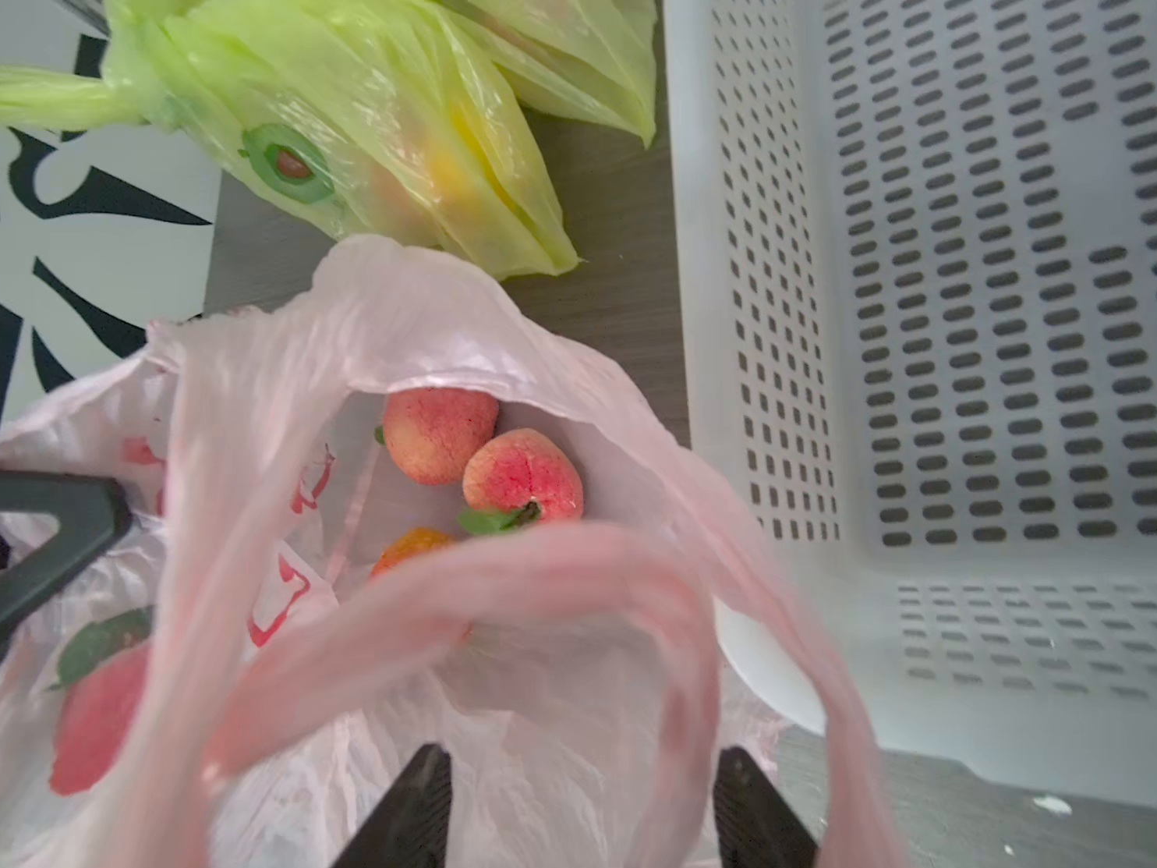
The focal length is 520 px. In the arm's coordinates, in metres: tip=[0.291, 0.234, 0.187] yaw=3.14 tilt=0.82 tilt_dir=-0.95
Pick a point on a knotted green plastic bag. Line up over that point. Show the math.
Knotted green plastic bag: pixel (351, 105)
Spot straight below the gripper: (799, 651)
Error right in the picture ≈ -0.153 m
Error up in the picture ≈ 0.230 m
Picture right, in the arm's axes = (cos(yaw), sin(yaw)) = (cos(3.14), sin(3.14)) = (-1.000, 0.002)
Picture up, in the arm's axes = (-sin(yaw), cos(yaw)) = (-0.002, -1.000)
Move = error right × picture right + error up × picture up = -0.153 × (-1.000, 0.002) + 0.230 × (-0.002, -1.000) = (0.153, -0.230) m
New position = tip + move = (0.291, 0.234) + (0.153, -0.230) = (0.444, 0.004) m
Distance to move = √(0.153² + (-0.230)²) = 0.276 m
Already lined up (within 0.02 m)? 0.276 ≥ 0.02, so no
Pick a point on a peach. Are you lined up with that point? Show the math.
Peach: pixel (517, 472)
Spot straight below the gripper: (799, 651)
Error right in the picture ≈ -0.114 m
Error up in the picture ≈ 0.078 m
Picture right, in the arm's axes = (cos(yaw), sin(yaw)) = (cos(3.14), sin(3.14)) = (-1.000, 0.002)
Picture up, in the arm's axes = (-sin(yaw), cos(yaw)) = (-0.002, -1.000)
Move = error right × picture right + error up × picture up = -0.114 × (-1.000, 0.002) + 0.078 × (-0.002, -1.000) = (0.114, -0.078) m
New position = tip + move = (0.291, 0.234) + (0.114, -0.078) = (0.405, 0.156) m
Distance to move = √(0.114² + (-0.078)²) = 0.138 m
Lined up (within 0.02 m)? 0.138 ≥ 0.02, so no
